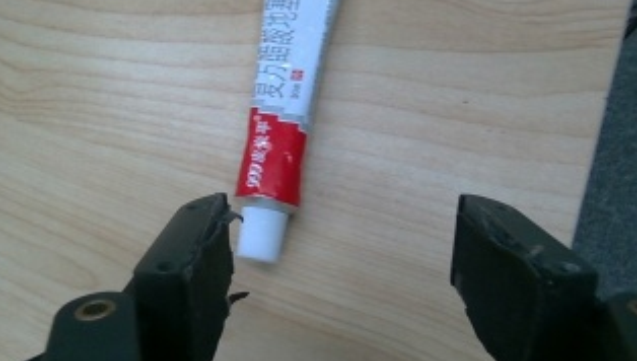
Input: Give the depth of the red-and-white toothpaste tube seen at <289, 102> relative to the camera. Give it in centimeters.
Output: 14.1 centimeters
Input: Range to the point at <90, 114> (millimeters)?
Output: 163 millimeters
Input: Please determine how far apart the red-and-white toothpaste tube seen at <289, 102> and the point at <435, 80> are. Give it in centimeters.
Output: 5.4 centimeters
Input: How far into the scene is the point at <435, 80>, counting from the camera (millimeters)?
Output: 158 millimeters
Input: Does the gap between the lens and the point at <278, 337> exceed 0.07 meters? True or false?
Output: True
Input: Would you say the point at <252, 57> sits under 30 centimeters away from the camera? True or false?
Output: True
